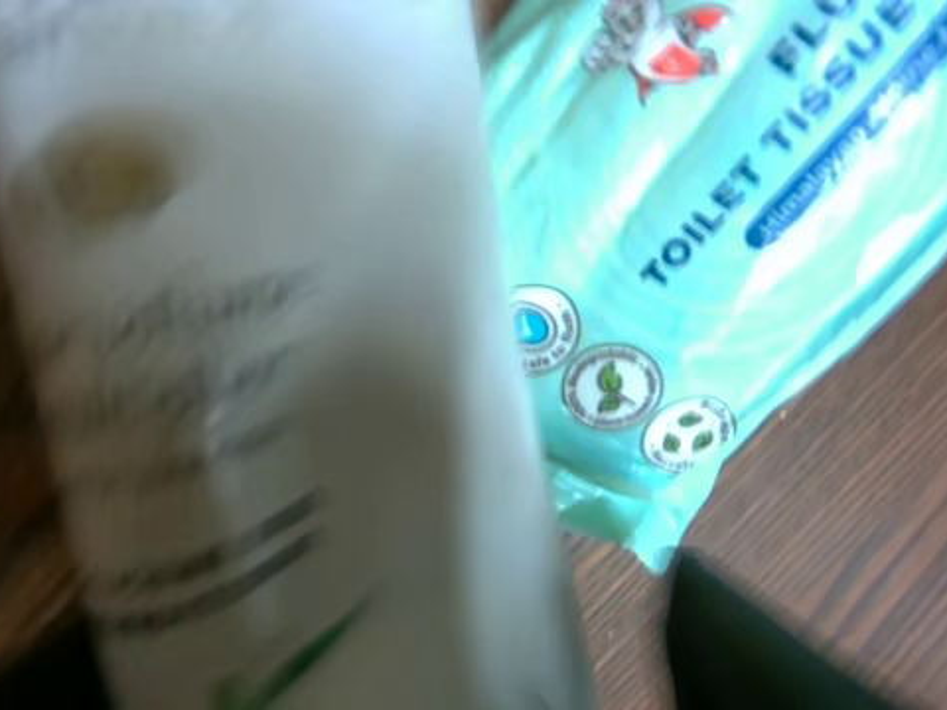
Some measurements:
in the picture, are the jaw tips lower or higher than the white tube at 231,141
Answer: lower
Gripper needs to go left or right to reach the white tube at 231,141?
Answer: left
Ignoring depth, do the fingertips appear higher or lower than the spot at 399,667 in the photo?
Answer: higher
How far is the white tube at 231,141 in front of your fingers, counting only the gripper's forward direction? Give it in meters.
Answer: 0.015 m
